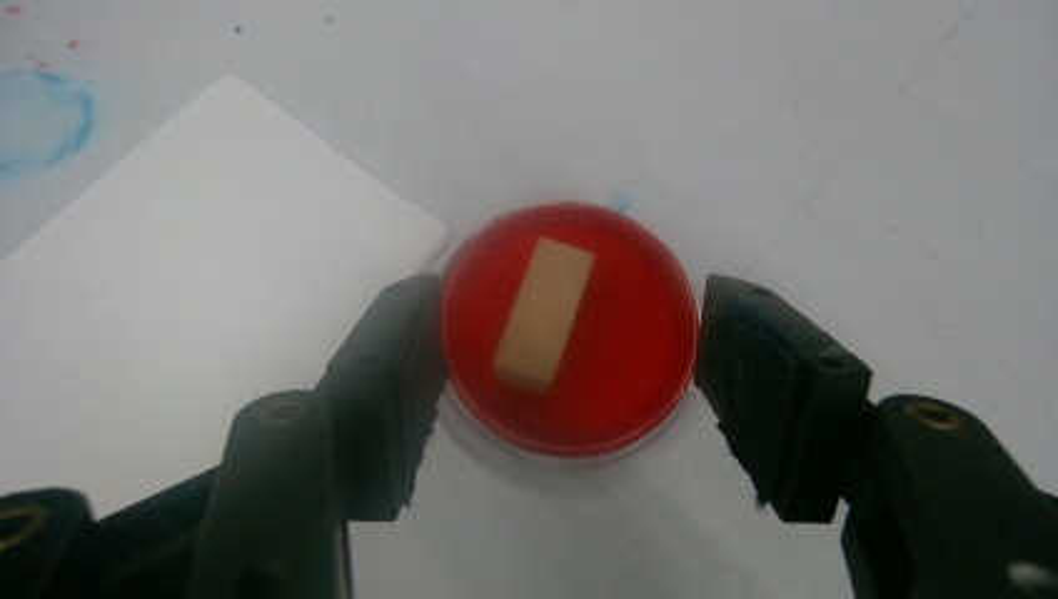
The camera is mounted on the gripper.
The tan block less wide than 3 centimeters? (yes/no)
Yes
I'd like the real length of the tan block, please. Round it.
4 centimeters
The tan block or the white sheet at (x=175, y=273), which one's closer?
The tan block
